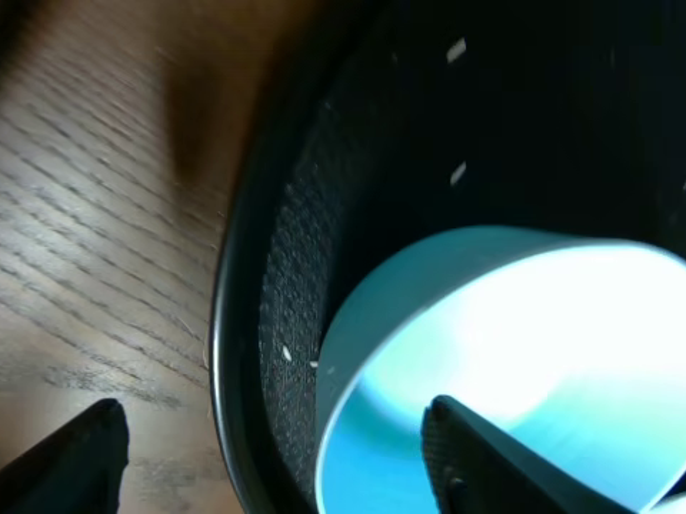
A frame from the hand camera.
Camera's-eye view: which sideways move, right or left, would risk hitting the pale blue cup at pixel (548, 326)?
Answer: right
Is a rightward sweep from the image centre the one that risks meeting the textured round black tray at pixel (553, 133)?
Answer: yes
